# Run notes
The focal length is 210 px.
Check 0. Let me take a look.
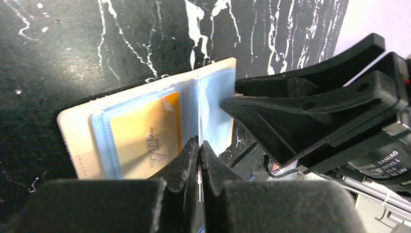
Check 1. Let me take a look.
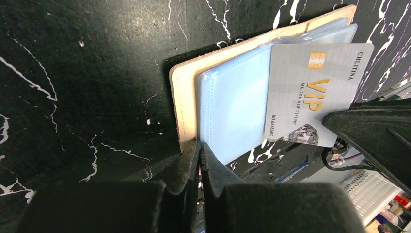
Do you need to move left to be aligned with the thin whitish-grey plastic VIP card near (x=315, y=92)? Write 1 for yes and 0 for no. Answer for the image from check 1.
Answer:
0
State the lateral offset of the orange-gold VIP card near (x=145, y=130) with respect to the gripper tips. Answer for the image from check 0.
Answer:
Something like 37 mm to the left.
